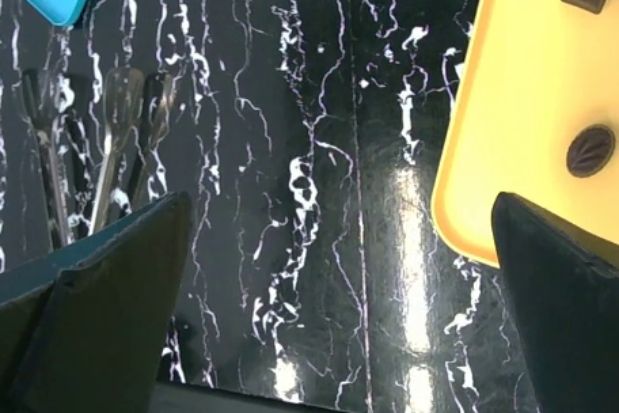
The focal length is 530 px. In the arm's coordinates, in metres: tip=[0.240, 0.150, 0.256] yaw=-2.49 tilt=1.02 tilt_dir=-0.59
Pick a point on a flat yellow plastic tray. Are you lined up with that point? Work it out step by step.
Flat yellow plastic tray: at (524, 78)
Spot straight below the gripper: (513, 186)
Offset right in the image ~ 0.009 m
Offset up in the image ~ 0.073 m
Image right, in the arm's axes = (cos(yaw), sin(yaw)) = (cos(-2.49), sin(-2.49)) = (-0.795, -0.606)
Image up, in the arm's axes = (-sin(yaw), cos(yaw)) = (0.606, -0.795)
Move = offset right * image right + offset up * image up = 0.009 * (-0.795, -0.606) + 0.073 * (0.606, -0.795) = (0.037, -0.063) m
Goal = tip + move = (0.240, 0.150) + (0.037, -0.063) = (0.277, 0.087) m
Distance to move = sqrt(0.037**2 + (-0.063)**2) = 0.073 m
Lined up (within 0.02 m)? 0.073 >= 0.02, so no
